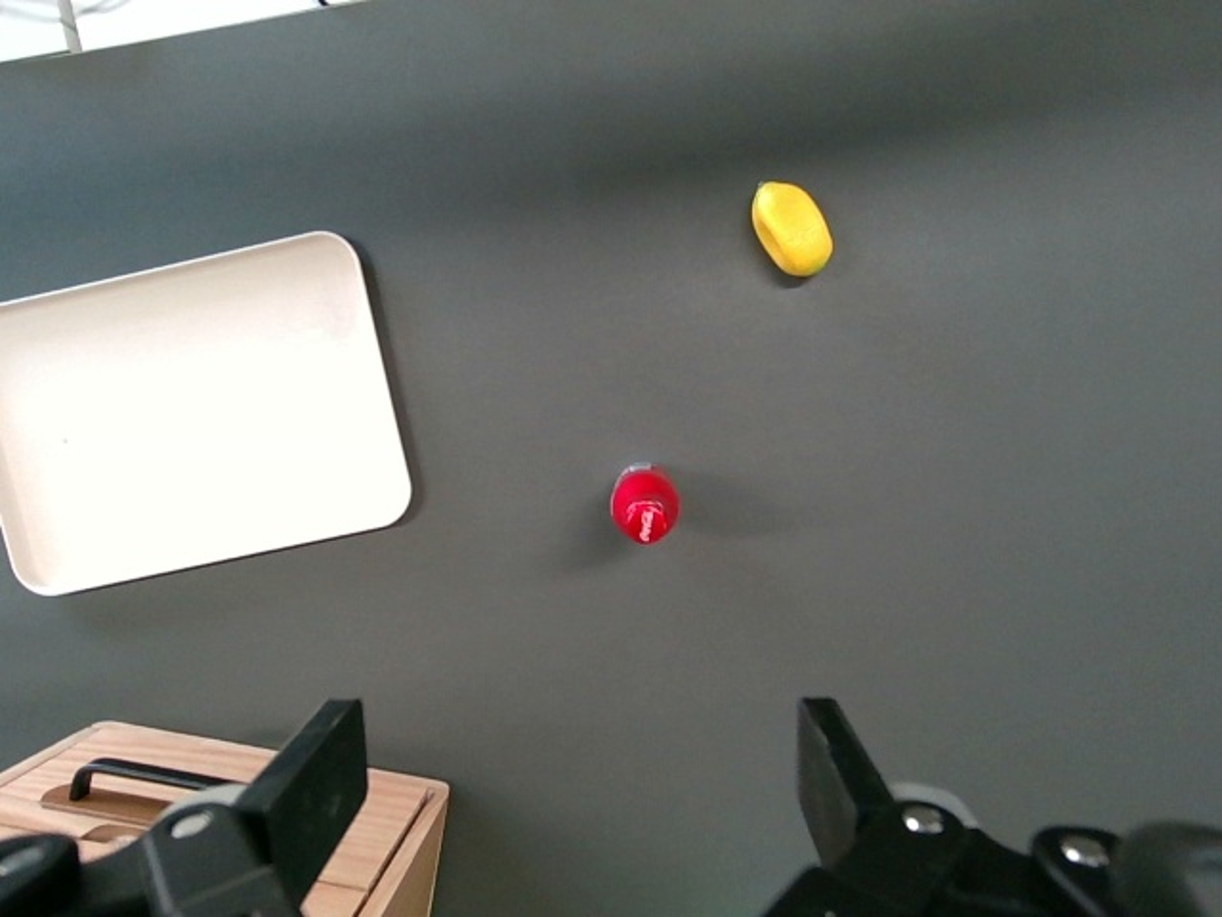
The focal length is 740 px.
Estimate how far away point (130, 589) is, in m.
0.673
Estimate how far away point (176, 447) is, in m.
0.663
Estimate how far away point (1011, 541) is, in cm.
66.6
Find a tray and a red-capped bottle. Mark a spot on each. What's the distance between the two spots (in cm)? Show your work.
Tray: pixel (197, 411), depth ≈ 66.1 cm
Red-capped bottle: pixel (642, 497), depth ≈ 49.5 cm
Difference in the image plane ≈ 40.3 cm
Depth difference = 66.1 - 49.5 = 16.6 cm
Straight-line distance = sqrt(difference in the image plane^2 + depth difference^2) = sqrt(40.3^2 + 16.6^2) = 43.6 cm
